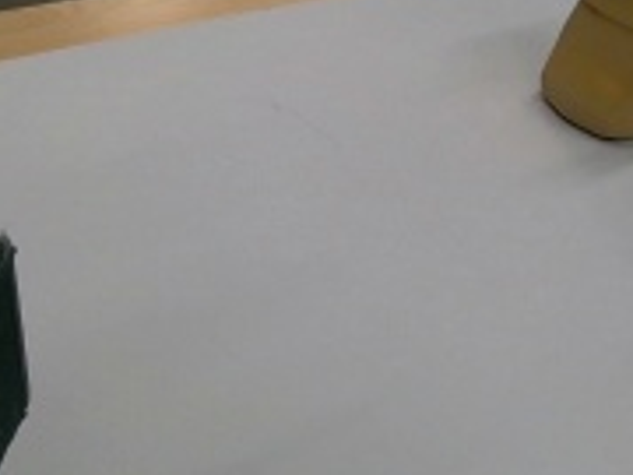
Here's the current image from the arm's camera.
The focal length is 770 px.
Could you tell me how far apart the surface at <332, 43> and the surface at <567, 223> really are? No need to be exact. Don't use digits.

Seven inches

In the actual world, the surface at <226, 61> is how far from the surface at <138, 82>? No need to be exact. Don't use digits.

Two inches

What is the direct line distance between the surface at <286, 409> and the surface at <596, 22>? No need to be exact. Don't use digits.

Ten inches

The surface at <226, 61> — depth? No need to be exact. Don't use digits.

Sixteen inches

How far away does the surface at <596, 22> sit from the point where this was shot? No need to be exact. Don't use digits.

Fifteen inches

